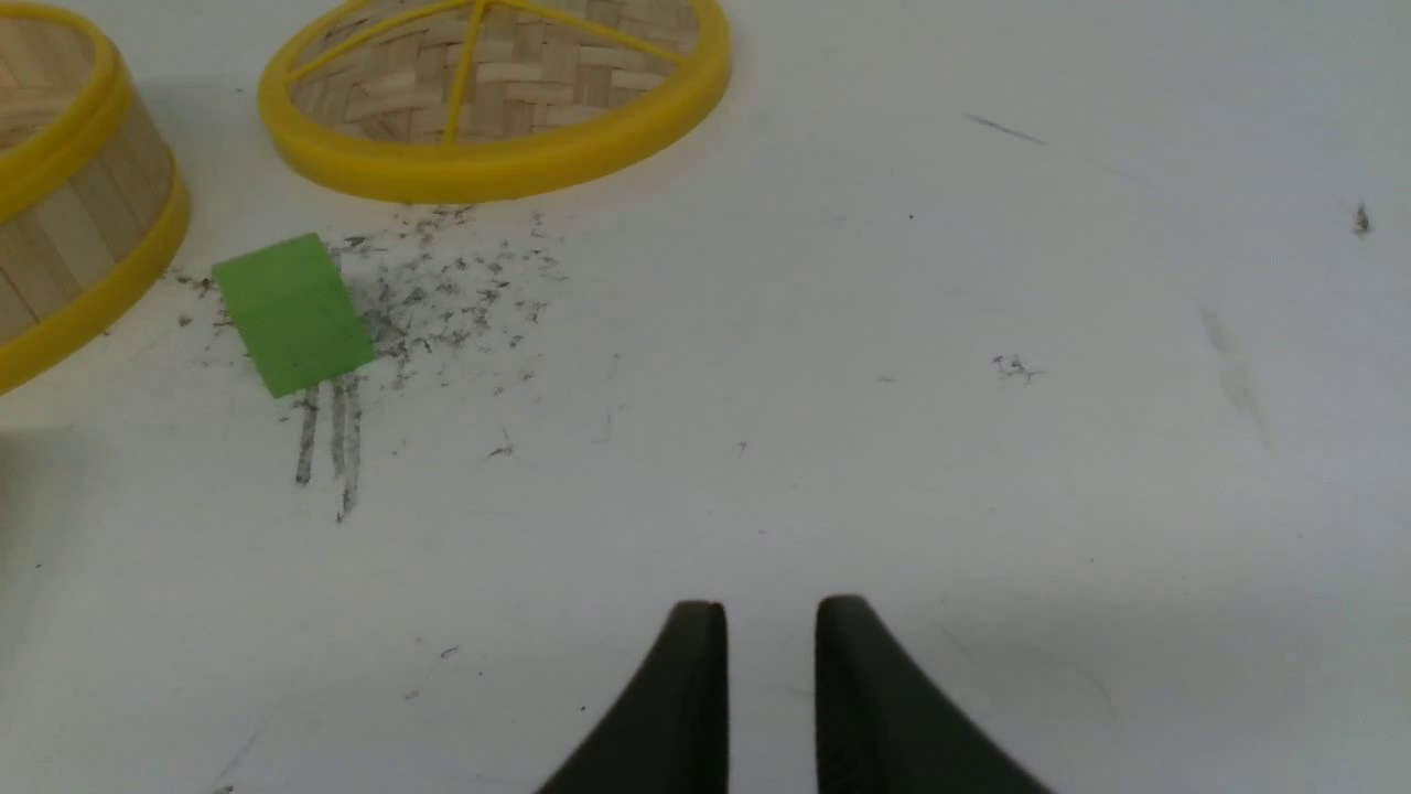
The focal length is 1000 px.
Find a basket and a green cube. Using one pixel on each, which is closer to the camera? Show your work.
Basket: at (443, 100), depth: about 43.1 cm
Green cube: at (287, 296), depth: about 32.0 cm
Compare the depths: 32.0 < 43.1
Closer to the camera: green cube
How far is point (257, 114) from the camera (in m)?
0.495
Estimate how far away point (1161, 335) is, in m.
0.328
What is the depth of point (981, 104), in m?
0.449
